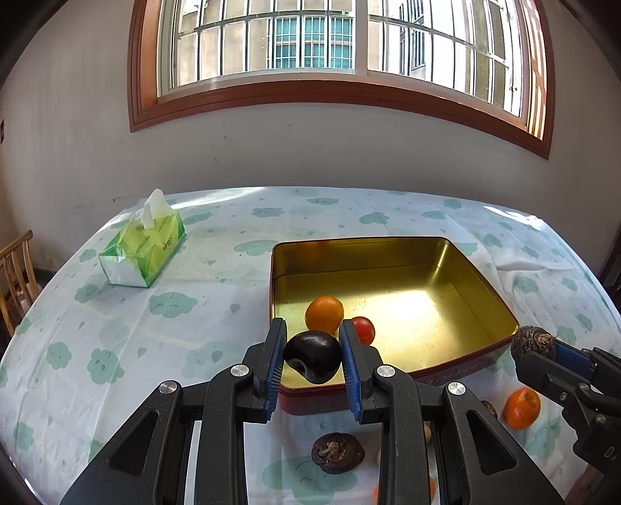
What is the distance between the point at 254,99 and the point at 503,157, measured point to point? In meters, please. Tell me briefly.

0.811 m or so.

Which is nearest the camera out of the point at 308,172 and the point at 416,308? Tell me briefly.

I'd say the point at 416,308.

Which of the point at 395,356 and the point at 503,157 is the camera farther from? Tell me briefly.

I'd go with the point at 503,157.

